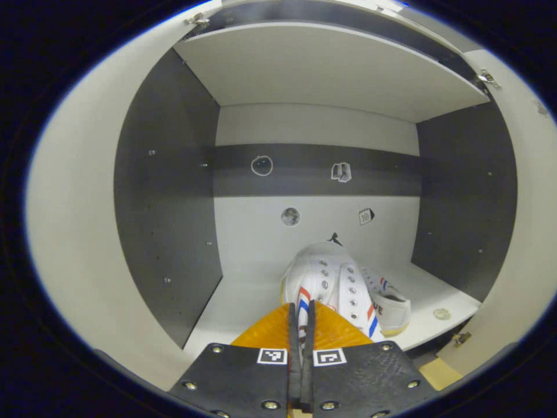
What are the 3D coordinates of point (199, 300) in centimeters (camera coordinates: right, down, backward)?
(-11.6, 14.3, -21.4)

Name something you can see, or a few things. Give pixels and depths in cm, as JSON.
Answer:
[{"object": "shoe cabinet", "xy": [162, 220], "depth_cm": 16.0}]

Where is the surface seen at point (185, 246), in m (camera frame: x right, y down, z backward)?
(-0.115, 0.051, -0.203)

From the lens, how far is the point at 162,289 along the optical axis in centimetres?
14.0

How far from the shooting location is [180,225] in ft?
0.645

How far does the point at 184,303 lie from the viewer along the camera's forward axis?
0.173 m

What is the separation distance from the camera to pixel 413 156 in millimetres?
291

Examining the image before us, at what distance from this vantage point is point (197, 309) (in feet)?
0.661

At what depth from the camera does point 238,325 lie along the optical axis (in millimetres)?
193

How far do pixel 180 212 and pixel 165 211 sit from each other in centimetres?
3.1

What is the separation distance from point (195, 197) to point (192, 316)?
7.10 inches

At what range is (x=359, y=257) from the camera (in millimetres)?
326

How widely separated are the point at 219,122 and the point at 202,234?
0.214 metres

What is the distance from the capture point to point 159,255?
14.8cm
